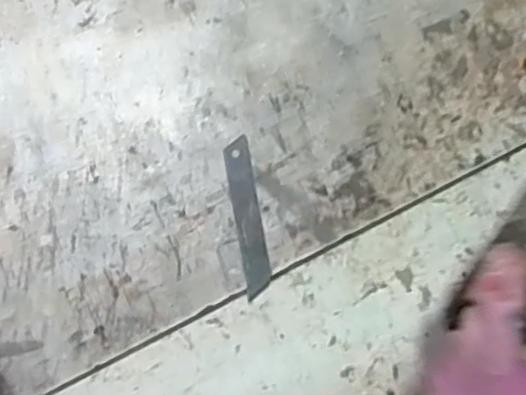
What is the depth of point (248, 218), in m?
0.389
